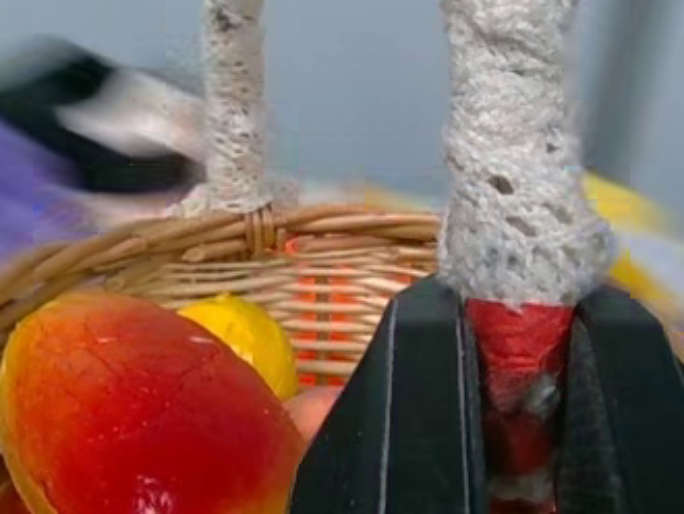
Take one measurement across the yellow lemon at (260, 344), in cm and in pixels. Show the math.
True span ≈ 3.4 cm
Edges: (206, 299), (295, 374)
Apparent span = √((295 − 206)² + (374 − 299)²) = 116 px
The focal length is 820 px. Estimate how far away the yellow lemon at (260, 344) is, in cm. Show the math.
Distance = focal length × true span ÷ apparent span = 820 × 3.4 ÷ 116 = 24.0 cm
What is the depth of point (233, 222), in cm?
27.8
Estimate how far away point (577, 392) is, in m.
0.076
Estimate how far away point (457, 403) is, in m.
0.067
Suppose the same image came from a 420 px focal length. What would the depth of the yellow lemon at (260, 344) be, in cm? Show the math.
Distance = focal length × true span ÷ apparent span = 420 × 3.4 ÷ 116 = 12.3 cm
